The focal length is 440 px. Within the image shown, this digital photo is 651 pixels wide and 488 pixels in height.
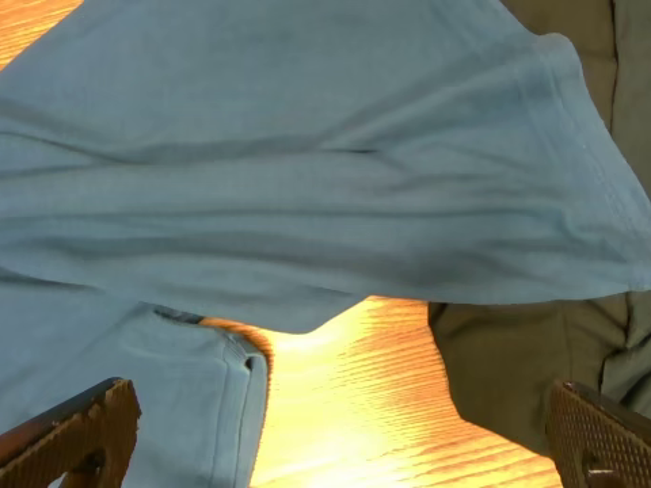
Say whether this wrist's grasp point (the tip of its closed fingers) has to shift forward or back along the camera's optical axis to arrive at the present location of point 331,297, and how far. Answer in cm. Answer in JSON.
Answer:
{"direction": "forward", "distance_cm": 25.6}

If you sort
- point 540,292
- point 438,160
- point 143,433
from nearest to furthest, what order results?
point 540,292, point 438,160, point 143,433

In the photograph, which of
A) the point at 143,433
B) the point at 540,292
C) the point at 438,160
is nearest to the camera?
the point at 540,292

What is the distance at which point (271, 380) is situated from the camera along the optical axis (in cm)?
35.6

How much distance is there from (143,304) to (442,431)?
0.863 feet

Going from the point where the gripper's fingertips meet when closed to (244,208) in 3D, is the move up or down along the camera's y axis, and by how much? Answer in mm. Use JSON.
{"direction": "up", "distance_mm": 64}

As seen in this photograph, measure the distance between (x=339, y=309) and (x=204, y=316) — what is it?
114 millimetres

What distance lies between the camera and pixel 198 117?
36.7 centimetres

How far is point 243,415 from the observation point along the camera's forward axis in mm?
358

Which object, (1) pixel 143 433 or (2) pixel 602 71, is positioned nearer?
(2) pixel 602 71

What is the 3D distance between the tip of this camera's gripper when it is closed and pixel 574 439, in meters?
0.05

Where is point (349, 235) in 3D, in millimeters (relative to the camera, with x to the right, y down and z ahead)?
(19, -7, 350)

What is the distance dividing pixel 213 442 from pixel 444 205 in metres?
0.27

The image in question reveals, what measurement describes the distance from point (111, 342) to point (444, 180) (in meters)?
0.30

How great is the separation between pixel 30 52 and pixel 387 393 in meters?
0.42

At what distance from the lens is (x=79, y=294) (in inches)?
14.89

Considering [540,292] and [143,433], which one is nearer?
[540,292]

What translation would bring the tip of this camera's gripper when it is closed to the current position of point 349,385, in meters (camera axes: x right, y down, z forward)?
(0.016, 0.078, 0.253)

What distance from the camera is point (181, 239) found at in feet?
1.21

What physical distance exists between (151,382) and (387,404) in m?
0.20

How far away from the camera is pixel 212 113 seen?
0.37 metres

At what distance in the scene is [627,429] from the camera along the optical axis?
0.07 metres

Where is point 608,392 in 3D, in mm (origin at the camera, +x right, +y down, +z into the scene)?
(200, 105, 302)

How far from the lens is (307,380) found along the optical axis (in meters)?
0.35

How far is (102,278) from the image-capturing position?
1.232ft

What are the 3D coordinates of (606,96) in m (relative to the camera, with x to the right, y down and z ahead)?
(0.209, -0.109, 0.316)
